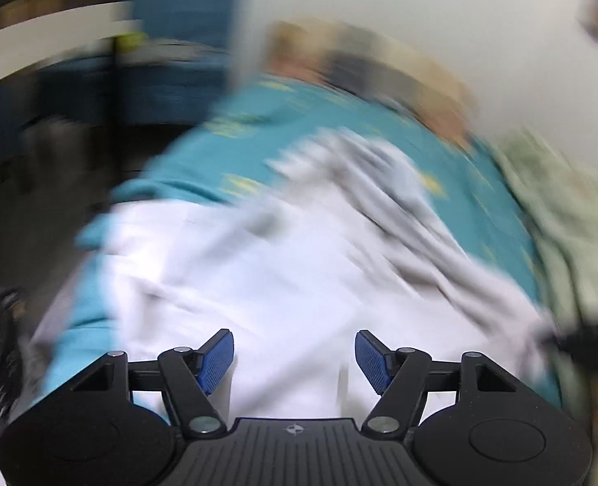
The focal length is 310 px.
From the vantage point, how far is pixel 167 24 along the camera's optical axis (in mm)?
949

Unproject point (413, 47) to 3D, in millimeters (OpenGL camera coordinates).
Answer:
(480, 837, -1039)

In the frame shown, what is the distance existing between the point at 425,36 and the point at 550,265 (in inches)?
42.96

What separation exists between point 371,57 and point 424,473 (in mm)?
1137

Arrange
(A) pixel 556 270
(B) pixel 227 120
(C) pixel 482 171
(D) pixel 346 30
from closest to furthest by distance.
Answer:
1. (A) pixel 556 270
2. (B) pixel 227 120
3. (C) pixel 482 171
4. (D) pixel 346 30

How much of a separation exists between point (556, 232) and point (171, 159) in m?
0.72

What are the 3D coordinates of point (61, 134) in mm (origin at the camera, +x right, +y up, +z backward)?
(-1156, 561, -1091)

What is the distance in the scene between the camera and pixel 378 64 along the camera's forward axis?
912mm

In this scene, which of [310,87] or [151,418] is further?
[310,87]

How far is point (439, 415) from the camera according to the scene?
5.8 cm

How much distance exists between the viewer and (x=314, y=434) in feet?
0.18

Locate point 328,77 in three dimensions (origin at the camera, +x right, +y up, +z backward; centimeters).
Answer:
(9.5, 54.3, -89.1)

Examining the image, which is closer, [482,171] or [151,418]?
[151,418]

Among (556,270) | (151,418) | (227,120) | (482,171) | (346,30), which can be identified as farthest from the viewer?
(346,30)

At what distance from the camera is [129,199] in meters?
0.40

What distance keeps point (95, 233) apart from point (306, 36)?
98.0 centimetres

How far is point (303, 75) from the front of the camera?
0.89 meters

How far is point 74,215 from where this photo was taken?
820 mm

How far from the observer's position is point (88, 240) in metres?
0.34

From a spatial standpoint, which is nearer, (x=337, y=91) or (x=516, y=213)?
(x=516, y=213)

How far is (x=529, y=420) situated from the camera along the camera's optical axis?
48 millimetres

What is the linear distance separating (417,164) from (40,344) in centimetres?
100.6

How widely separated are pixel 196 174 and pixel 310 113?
386 millimetres
